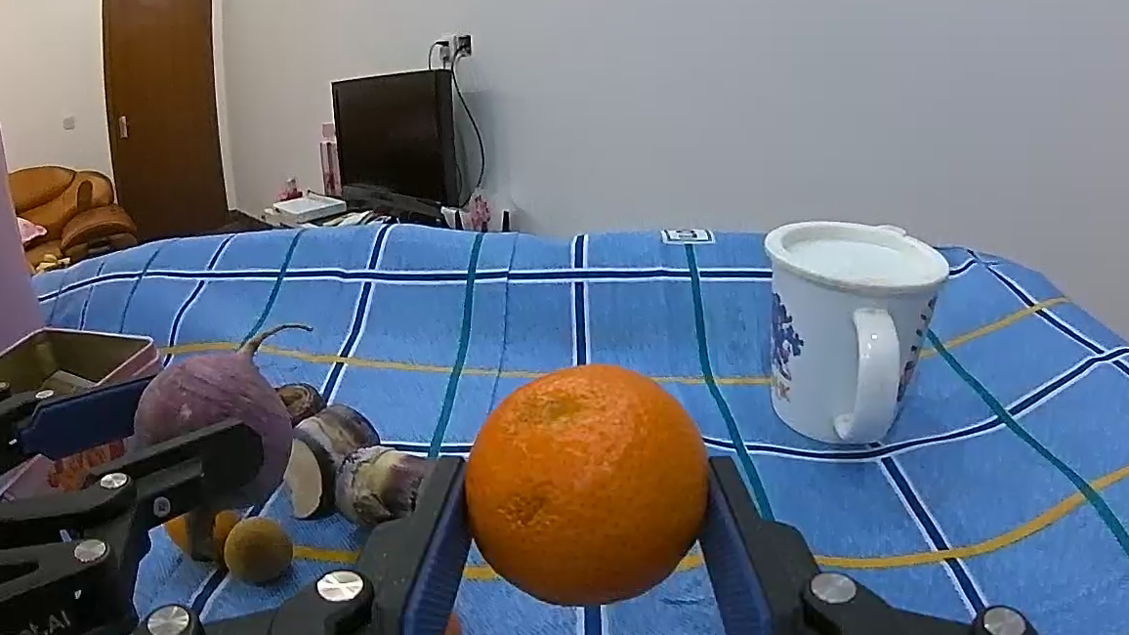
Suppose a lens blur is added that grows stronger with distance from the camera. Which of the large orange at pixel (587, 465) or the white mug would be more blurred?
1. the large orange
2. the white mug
2. the white mug
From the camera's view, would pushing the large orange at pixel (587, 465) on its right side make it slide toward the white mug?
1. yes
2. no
2. no
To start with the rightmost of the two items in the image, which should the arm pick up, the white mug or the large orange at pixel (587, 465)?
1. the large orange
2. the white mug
2. the white mug
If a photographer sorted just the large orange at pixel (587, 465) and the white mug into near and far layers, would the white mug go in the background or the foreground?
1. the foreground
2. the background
2. the background
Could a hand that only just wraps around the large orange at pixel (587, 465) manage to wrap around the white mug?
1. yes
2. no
2. no
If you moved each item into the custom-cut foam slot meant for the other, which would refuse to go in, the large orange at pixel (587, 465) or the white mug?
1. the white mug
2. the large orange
1. the white mug
